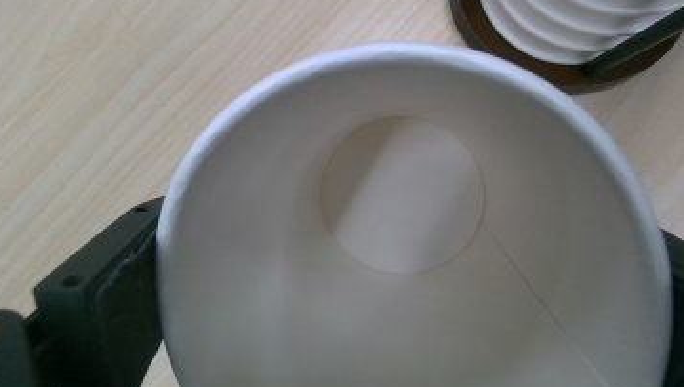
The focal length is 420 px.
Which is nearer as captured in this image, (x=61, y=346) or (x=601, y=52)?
(x=61, y=346)

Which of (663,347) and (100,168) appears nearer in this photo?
(663,347)

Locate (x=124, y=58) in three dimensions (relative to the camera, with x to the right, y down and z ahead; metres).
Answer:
(-0.107, -0.067, 0.199)

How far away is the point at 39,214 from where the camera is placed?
0.616 feet

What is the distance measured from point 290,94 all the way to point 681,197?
20.0cm

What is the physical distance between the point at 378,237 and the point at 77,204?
143 mm

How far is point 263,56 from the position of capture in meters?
0.197

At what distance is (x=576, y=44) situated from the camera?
16.6cm

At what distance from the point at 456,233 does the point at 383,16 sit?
11.8cm

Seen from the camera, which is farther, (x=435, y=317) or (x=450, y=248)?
(x=450, y=248)

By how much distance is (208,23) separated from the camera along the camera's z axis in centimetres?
20.0

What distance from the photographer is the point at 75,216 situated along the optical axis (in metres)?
0.187

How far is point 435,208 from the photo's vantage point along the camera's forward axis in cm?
13.7

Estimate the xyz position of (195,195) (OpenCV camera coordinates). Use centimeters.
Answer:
(-2.5, 0.0, 7.0)

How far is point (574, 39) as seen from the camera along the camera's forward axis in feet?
0.536

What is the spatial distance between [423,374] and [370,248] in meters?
0.058

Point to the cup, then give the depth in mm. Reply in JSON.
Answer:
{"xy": [412, 243], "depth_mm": 143}

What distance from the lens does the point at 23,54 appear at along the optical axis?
19.9 cm
